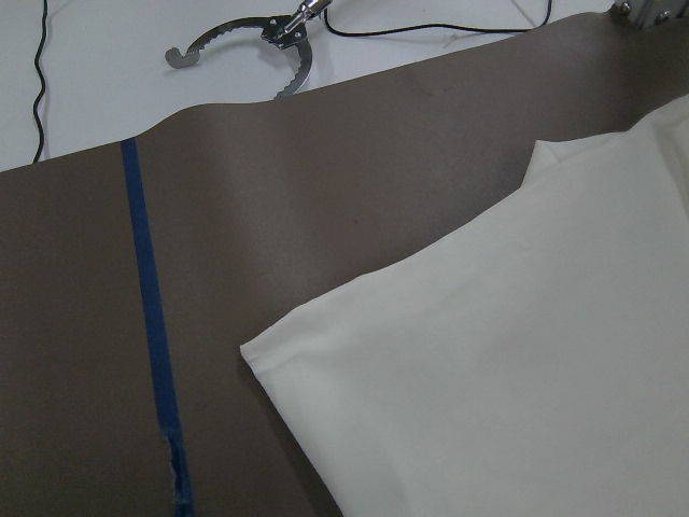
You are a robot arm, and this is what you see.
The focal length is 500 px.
Input: what is distance of the spot at <683, 19> to the camera
(Unit: centimetres)
Output: 37.3 cm
Input: Depth estimate for the spot at <657, 51>, please. (Unit: centimetres)
Output: 35.8 cm
Input: Depth comparison between the spot at <353, 190> and the spot at <562, 368>: which is farther?
Output: the spot at <353, 190>
Input: Camera distance of the spot at <501, 288>, in centimetres?
Output: 26.8 cm
Input: From where the camera sits, does the spot at <641, 320> lie nearer than the spot at <156, 172>? True or false?
Output: true
Input: Measure how far the spot at <562, 368> and the spot at <501, 288> are from each other. (Unit: centimetres)
Output: 5.0 cm
